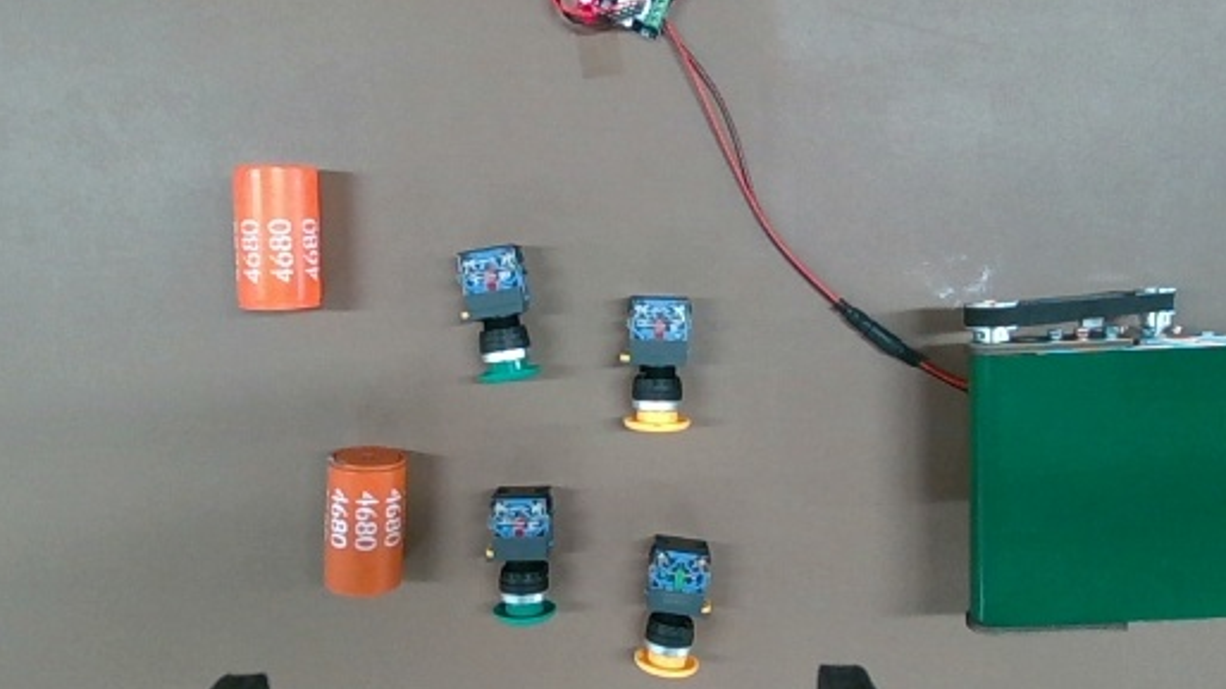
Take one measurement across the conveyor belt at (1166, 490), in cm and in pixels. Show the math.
Physical size ≈ 17.6 cm
Edges: (1163, 289), (1168, 618)
Size in the image = √((1168 - 1163)² + (618 - 289)²) = 329 px
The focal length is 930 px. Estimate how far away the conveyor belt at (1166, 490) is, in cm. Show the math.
Distance = focal length × physical size / size in the image = 930 × 17.6 / 329 = 49.8 cm
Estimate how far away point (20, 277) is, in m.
0.562
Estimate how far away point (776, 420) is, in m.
0.558
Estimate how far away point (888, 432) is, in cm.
55.5
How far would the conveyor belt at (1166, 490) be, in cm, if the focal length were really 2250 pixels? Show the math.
Distance = focal length × physical size / size in the image = 2250 × 17.6 / 329 = 120.4 cm
